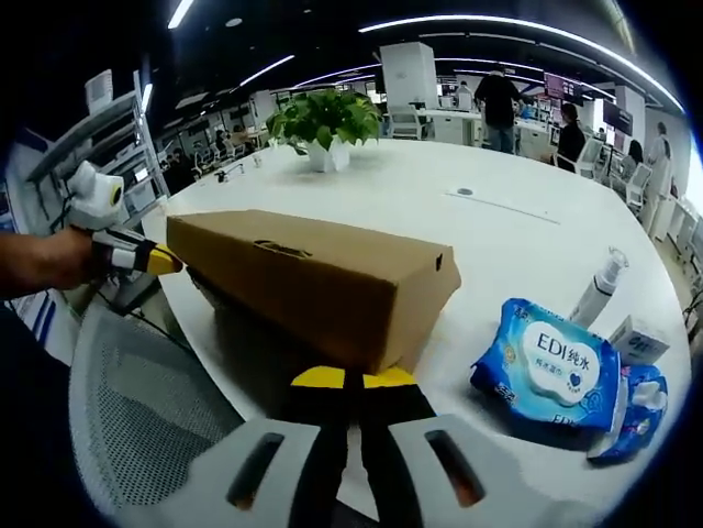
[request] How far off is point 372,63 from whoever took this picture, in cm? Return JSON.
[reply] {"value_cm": 439.7}
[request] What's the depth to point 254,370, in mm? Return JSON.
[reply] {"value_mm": 231}
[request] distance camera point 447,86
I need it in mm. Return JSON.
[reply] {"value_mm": 4345}
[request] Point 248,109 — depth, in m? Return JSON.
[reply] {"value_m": 5.272}
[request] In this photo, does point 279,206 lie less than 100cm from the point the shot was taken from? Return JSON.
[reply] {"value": true}
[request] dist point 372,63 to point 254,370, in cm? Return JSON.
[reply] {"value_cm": 673.6}
